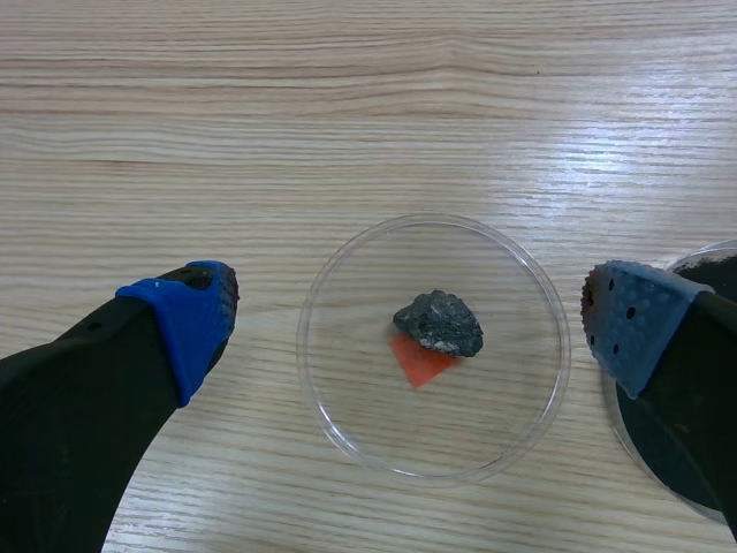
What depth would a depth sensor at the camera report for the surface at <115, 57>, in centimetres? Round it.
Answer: 20
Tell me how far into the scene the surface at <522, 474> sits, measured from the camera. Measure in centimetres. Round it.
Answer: 16
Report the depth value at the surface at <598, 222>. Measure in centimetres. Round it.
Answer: 16
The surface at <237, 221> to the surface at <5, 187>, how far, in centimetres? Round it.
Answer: 12
